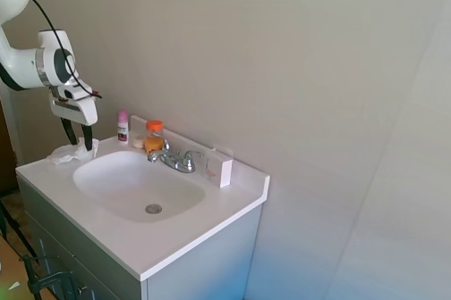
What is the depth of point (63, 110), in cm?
108.0
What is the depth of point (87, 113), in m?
1.010
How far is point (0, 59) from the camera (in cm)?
85.6
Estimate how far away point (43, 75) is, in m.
0.893
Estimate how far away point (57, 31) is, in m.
0.935
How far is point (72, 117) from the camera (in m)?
1.063
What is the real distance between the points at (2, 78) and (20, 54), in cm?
7.6
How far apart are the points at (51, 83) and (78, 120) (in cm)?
15.1
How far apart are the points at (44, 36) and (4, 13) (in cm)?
20.3
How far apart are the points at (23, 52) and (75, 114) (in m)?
0.212
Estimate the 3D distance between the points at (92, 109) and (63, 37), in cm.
19.9
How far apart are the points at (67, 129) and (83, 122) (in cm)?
13.1
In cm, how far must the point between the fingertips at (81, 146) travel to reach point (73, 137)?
4.5
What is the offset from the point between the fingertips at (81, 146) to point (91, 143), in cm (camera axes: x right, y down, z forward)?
4.1, -0.5, -3.8
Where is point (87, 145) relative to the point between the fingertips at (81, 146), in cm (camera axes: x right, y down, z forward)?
3.0, 0.2, -4.8
